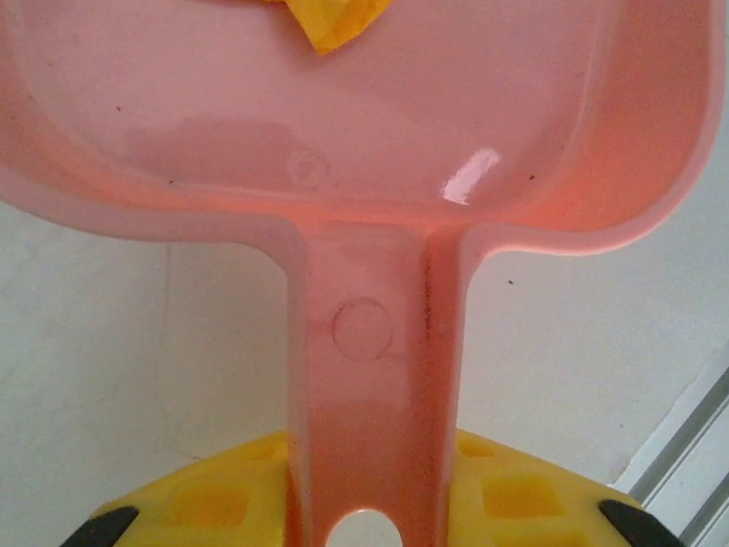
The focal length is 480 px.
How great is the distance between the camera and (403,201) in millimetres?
107

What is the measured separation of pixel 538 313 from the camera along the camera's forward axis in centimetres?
12.1

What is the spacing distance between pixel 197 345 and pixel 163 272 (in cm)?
1.6

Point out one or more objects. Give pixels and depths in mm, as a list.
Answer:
- dustpan [371, 147]: 105 mm

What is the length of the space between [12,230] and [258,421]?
0.059 m

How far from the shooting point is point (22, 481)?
8.9cm

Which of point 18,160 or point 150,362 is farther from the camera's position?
point 150,362

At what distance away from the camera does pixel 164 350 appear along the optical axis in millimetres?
94

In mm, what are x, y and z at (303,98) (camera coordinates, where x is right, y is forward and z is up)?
(-13, 100, 37)

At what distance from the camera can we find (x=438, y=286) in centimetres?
7.3

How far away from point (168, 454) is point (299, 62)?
8.6 cm

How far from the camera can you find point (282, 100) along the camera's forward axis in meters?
0.099

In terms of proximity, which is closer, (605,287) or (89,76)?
(89,76)

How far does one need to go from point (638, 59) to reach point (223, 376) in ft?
0.378

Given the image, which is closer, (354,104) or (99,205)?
(99,205)

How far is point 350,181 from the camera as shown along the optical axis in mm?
104

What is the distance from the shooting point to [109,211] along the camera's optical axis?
61 mm

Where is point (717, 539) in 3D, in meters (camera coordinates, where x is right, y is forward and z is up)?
(0.117, 0.156, -0.088)
